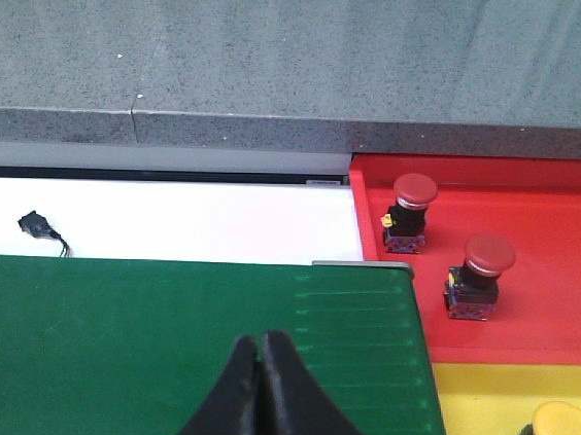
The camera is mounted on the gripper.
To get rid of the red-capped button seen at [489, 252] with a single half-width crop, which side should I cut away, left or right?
right
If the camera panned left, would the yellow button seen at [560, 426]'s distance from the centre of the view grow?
yes
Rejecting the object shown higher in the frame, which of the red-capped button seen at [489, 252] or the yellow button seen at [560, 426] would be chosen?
the yellow button
